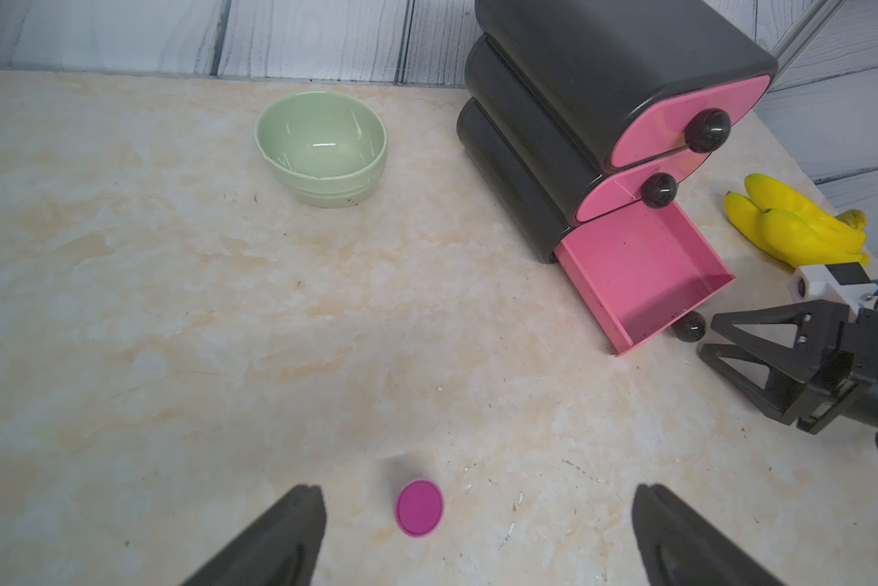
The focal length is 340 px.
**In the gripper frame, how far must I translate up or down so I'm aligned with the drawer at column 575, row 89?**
For the arm to point straight at the drawer at column 575, row 89, its up/down shift in the gripper's own frame is 4.2 in up.

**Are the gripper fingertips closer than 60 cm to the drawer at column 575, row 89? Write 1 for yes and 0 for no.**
1

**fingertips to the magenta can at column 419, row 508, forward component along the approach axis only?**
3.0 in from the fingertips.

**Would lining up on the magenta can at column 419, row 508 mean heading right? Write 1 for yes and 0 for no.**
0

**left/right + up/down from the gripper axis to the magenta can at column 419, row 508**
Shift 1.2 in to the left and 4.8 in down.

